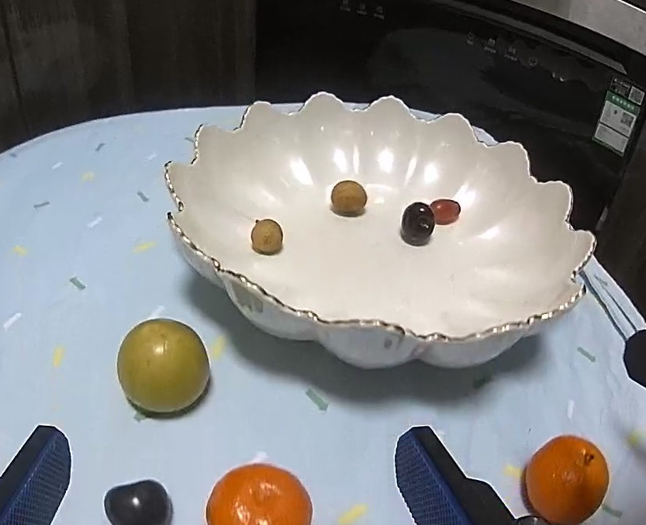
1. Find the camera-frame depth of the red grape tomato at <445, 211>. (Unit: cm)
About 37.7 cm.
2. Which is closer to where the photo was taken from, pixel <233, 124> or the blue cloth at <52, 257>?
I'd say the blue cloth at <52, 257>.
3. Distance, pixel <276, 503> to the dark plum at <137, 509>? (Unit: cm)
Around 6.0 cm, point to point.
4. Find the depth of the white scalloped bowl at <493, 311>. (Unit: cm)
About 30.1 cm.
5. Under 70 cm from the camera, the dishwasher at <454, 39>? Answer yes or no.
Yes.
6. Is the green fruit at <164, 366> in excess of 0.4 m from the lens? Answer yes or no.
No.
